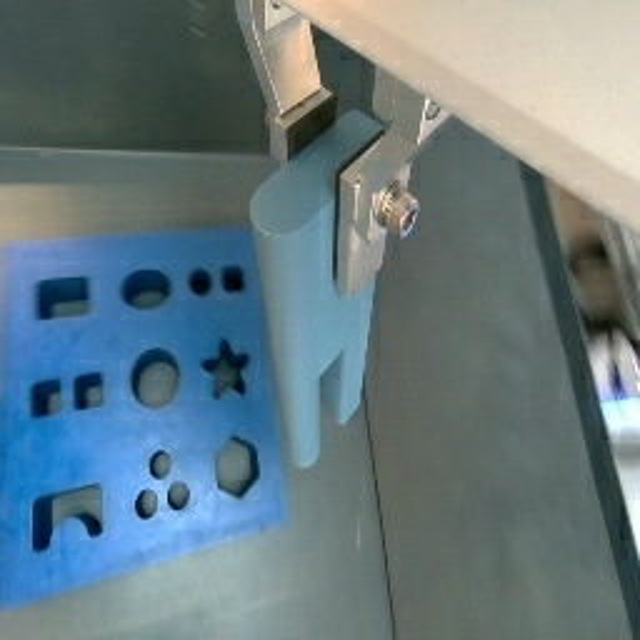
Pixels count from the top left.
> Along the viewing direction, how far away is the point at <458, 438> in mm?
403 millimeters.
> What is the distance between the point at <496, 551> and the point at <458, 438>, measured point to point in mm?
85 millimeters.
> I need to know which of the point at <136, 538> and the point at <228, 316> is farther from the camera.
The point at <228, 316>.
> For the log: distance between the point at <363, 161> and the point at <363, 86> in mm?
384 millimeters.
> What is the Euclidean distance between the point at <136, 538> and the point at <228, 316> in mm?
169 millimeters.
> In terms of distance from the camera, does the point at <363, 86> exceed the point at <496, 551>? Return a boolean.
True
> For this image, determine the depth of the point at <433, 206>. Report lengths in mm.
444 millimeters.
